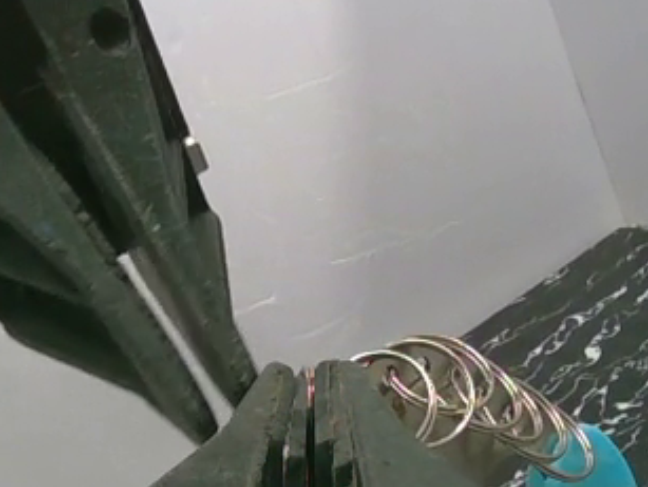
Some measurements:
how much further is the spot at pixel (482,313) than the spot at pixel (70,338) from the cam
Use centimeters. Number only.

78.4

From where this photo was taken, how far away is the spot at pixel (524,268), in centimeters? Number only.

98.1

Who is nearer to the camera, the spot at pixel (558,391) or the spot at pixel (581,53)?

spot at pixel (558,391)

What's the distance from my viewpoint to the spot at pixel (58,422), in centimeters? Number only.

79.8

